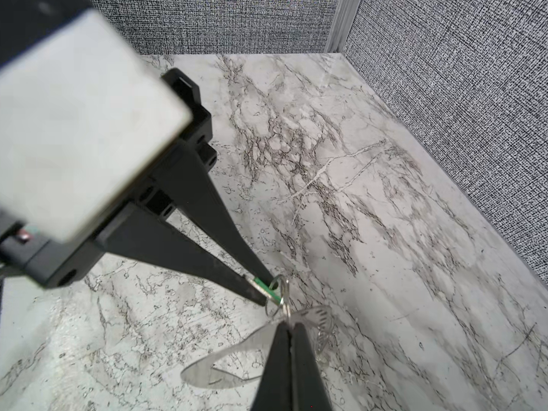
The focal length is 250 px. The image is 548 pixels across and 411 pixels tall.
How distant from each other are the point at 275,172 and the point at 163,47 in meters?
0.437

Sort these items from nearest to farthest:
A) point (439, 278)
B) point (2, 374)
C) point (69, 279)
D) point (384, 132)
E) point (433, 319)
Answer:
point (69, 279) → point (2, 374) → point (433, 319) → point (439, 278) → point (384, 132)

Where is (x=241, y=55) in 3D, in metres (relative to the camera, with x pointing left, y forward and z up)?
(0.077, 0.614, 0.346)

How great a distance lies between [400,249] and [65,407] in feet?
1.408

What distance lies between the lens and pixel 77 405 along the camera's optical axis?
0.255 m

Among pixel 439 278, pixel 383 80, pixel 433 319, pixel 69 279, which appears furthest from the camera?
pixel 383 80

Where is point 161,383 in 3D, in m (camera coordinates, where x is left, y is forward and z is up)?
(0.110, 0.271, -0.164)

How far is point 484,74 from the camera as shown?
44.6cm

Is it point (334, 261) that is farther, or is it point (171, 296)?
point (334, 261)

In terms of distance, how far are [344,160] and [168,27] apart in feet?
1.616

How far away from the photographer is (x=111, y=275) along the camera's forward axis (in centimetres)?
31.5

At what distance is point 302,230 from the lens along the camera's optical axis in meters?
0.388

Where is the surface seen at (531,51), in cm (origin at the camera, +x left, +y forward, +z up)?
(-43.0, 37.9, 23.9)

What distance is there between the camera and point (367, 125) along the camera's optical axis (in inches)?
21.84

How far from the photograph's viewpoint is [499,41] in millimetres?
414

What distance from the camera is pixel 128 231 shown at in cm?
10.4

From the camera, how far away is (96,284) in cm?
30.8

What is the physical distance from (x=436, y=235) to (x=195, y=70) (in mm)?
568

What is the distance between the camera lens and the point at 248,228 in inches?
14.73

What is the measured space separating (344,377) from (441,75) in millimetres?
580

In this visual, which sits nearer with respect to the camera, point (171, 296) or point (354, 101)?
point (171, 296)

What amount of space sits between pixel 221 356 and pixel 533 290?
1.640ft

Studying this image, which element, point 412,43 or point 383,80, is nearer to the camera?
point 412,43
